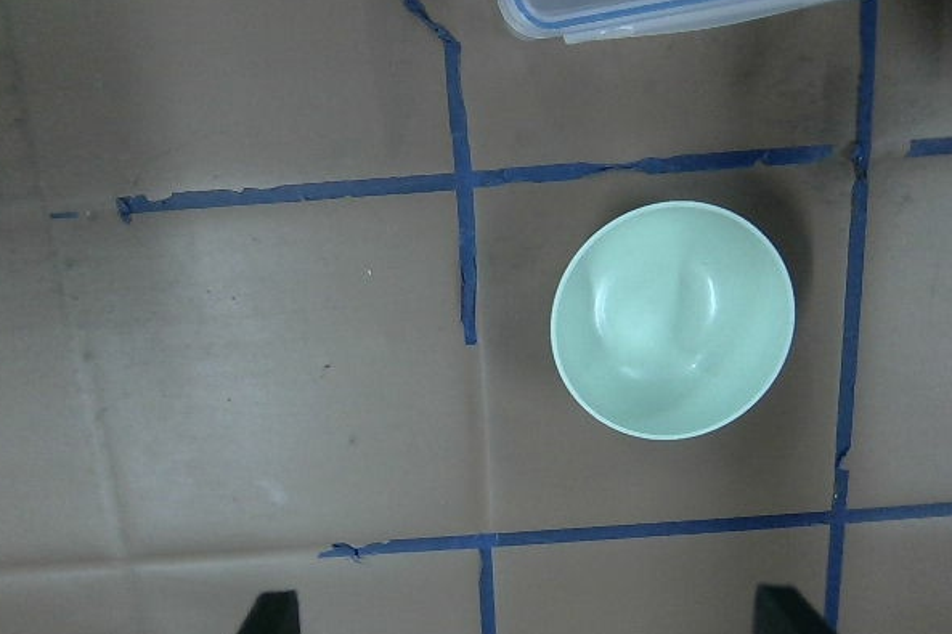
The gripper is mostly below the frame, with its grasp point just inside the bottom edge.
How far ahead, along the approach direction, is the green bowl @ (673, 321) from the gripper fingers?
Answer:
Around 307 mm.
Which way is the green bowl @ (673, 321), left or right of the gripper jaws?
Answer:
Right.
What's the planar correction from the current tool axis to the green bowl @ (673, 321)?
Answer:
Right 115 mm and up 39 mm.
